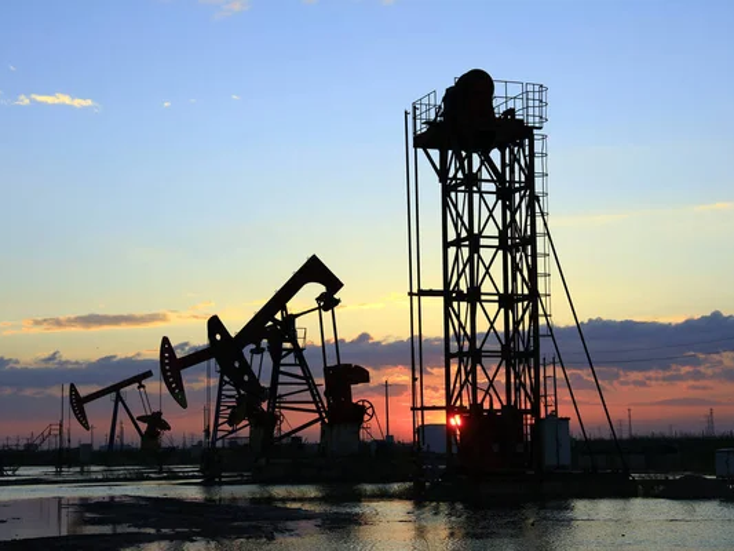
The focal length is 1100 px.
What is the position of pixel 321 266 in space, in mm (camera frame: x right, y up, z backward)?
(-2231, 440, -54067)

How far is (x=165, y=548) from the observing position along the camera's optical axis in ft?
73.4

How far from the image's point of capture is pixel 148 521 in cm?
2804

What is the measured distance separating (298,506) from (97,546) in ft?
40.1

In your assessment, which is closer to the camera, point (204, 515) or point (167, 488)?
point (204, 515)

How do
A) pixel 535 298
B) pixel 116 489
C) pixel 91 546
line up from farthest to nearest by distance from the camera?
pixel 116 489
pixel 535 298
pixel 91 546

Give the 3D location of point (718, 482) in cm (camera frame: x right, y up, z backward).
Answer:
(1174, -693, -3679)

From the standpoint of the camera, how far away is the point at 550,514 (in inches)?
1153

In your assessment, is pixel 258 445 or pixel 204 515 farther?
pixel 258 445

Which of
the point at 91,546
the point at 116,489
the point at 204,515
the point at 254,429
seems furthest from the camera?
the point at 254,429

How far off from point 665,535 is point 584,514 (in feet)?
17.8

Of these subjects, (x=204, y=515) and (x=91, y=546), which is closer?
(x=91, y=546)

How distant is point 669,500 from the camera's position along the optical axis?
114 feet

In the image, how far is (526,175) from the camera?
38.3 metres

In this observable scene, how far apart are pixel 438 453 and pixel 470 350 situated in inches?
1580

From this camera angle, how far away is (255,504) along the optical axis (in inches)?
1352

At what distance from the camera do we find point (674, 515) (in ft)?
94.7

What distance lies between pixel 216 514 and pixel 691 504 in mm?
14048

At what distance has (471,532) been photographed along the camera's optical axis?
977 inches

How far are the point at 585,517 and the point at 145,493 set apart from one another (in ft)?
65.4

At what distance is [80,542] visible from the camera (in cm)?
2323

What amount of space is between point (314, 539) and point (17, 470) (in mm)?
58789

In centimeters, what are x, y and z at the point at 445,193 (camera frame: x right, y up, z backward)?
(270, 282, -3787)
